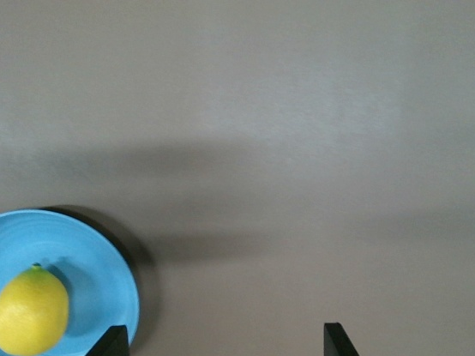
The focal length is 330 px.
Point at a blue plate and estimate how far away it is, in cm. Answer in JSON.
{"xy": [11, 240], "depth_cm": 34.6}
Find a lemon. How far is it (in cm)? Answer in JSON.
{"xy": [30, 310], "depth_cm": 30.8}
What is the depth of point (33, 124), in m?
0.331
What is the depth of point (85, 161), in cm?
33.9
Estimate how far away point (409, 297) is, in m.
0.377
